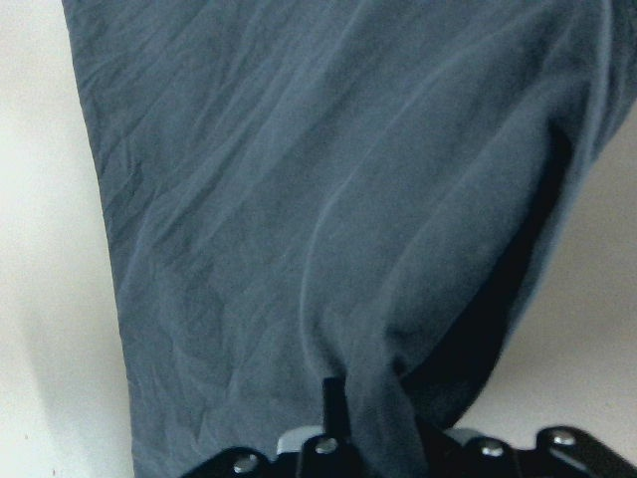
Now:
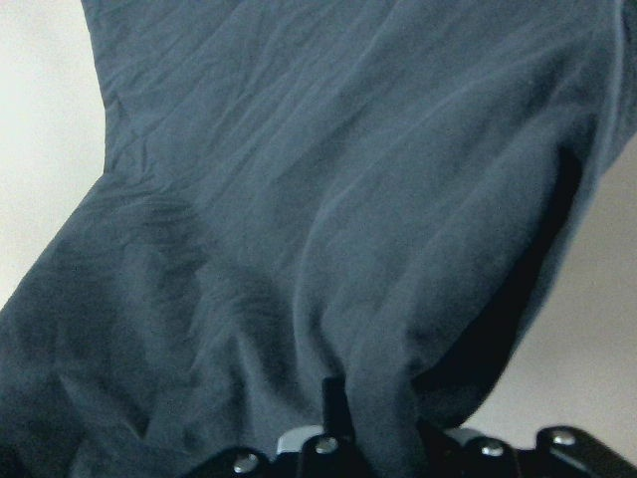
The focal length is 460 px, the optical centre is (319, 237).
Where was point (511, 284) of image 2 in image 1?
moved
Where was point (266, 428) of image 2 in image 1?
out of view
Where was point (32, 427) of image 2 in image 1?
out of view
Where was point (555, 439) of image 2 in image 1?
on the gripper
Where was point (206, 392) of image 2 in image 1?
out of view
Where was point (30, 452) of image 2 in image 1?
out of view
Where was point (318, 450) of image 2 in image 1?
on the gripper
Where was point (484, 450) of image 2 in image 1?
on the gripper
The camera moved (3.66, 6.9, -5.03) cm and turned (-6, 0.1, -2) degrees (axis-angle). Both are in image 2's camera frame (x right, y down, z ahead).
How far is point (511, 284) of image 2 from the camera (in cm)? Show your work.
Match in image 1: it moved, so can't triangulate
Depth by eye ≈ 13.8 cm
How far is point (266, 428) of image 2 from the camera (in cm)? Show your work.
Match in image 1: out of view, so can't triangulate
Depth by eye ≈ 20.4 cm
